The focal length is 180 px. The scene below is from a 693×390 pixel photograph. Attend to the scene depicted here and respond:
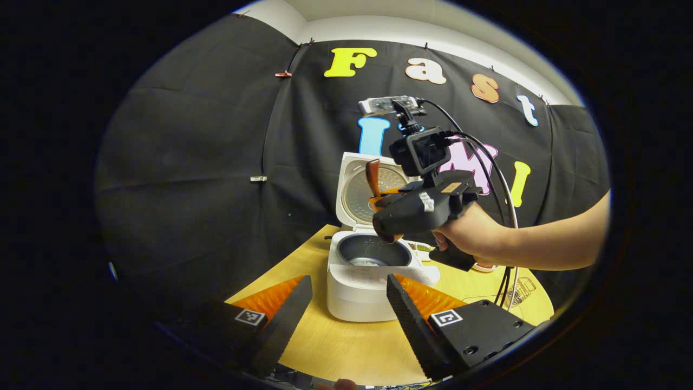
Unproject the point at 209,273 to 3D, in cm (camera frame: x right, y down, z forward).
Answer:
(-68.8, 42.9, 58.7)

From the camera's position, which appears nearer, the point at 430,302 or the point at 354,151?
the point at 430,302

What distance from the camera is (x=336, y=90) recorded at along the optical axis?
761 millimetres

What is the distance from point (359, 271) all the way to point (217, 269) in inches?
32.27

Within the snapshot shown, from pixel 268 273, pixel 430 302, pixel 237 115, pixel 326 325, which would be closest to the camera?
pixel 430 302

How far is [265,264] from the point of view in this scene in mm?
1003

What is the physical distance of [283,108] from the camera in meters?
0.81

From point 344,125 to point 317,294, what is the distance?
829mm

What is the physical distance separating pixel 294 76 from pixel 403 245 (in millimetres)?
1135

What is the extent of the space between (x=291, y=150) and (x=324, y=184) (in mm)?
278

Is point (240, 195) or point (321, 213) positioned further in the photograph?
point (321, 213)

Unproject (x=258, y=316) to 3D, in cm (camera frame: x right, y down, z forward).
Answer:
(-4.8, 7.3, 6.3)

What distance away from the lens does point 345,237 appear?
483 millimetres

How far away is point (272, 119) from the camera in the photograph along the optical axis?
0.81 metres

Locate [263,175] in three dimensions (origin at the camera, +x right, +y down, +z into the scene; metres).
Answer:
(-0.460, -0.146, 0.877)

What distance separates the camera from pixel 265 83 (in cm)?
65.4

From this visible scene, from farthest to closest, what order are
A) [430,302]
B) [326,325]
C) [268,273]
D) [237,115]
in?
[237,115], [268,273], [326,325], [430,302]

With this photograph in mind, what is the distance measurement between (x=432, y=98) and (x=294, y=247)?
4.152ft

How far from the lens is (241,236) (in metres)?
0.80

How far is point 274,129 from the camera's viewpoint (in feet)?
2.70

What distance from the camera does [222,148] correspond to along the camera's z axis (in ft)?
1.95

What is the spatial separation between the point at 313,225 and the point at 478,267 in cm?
89.0

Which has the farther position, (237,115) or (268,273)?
(237,115)
